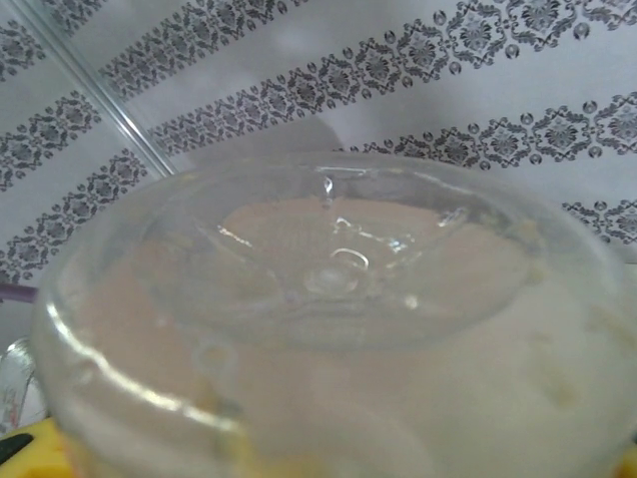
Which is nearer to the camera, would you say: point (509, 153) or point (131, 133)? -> That's point (509, 153).
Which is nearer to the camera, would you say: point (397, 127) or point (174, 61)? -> That's point (397, 127).
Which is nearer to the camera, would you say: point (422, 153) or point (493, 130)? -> That's point (493, 130).
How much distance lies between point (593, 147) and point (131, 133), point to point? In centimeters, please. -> Just about 80.7 cm.
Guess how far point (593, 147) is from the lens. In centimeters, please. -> I'd say 42.8 cm.
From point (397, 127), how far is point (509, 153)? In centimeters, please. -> About 14.5 cm apart.
